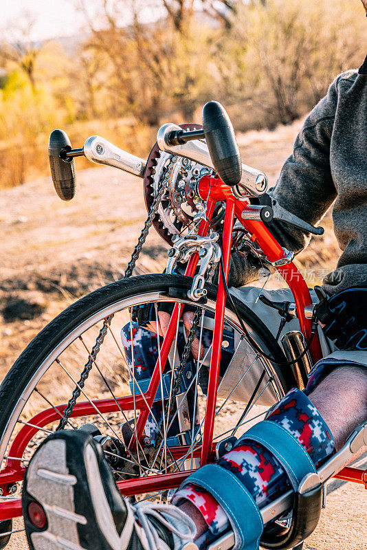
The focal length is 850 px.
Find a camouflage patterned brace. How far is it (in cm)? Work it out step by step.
Pixel: (263, 460)
Endpoints: (200, 540), (319, 414)
Apparent span = sqrt((319 - 200)**2 + (540 - 414)**2) = 173 px
Actual span ~ 26.0 cm
Depth = focal length * actual span / apparent span = 850 * 26.0 / 173 = 127.7 cm
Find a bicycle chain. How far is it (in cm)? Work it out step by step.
Pixel: (110, 317)
Endpoints: (56, 430), (163, 170)
Apparent span = sqrt((163 - 56)**2 + (430 - 170)**2) = 281 px
Actual span ~ 46.0 cm
Depth = focal length * actual span / apparent span = 850 * 46.0 / 281 = 139.1 cm
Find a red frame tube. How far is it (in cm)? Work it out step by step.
Pixel: (216, 337)
Endpoints: (202, 465), (229, 199)
Apparent span = sqrt((229 - 202)**2 + (465 - 199)**2) = 267 px
Actual span ~ 44.3 cm
Depth = focal length * actual span / apparent span = 850 * 44.3 / 267 = 141.0 cm
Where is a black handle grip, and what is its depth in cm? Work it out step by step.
Pixel: (222, 143)
Endpoints: (210, 101), (234, 184)
Apparent span = sqrt((234 - 210)**2 + (184 - 101)**2) = 86 px
Actual span ~ 12.7 cm
Depth = focal length * actual span / apparent span = 850 * 12.7 / 86 = 125.5 cm
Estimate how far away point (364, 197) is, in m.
1.592
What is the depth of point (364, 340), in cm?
141.7
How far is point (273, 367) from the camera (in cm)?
157.9
